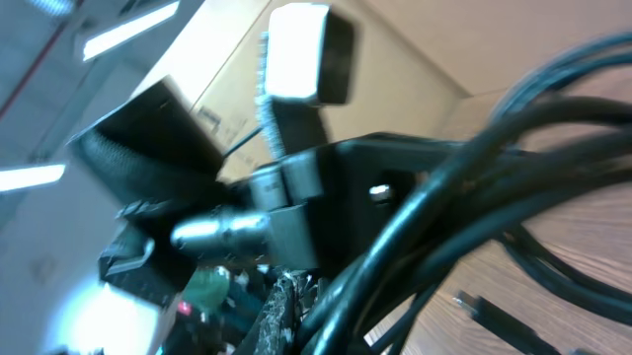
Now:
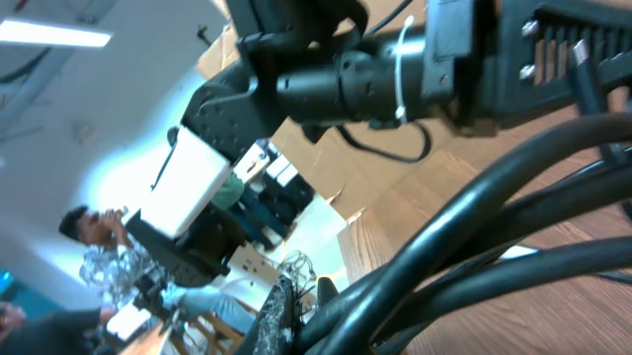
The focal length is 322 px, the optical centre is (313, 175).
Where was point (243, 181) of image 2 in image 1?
[227, 277]
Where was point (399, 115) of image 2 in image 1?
moved
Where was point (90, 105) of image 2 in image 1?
[51, 240]
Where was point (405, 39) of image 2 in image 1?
moved
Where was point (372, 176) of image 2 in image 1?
hidden
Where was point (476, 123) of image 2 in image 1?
moved
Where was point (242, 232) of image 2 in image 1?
[219, 337]
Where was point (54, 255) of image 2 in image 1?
out of view
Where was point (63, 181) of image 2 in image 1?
[27, 333]
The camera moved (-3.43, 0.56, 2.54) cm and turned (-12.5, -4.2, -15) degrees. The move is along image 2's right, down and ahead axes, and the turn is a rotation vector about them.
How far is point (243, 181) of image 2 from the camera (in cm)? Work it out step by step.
In image 1: (227, 277)
Lens distortion: small
Corrected for the turn = (227, 277) rotated by (12.5, 4.2, 15) degrees = (241, 182)
Disparity in x = 241 − 243 = -2 px, too small to triangulate
Depth ≈ 320.4 cm
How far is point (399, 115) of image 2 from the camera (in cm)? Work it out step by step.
In image 1: it moved, so can't triangulate
Depth ≈ 18.9 cm
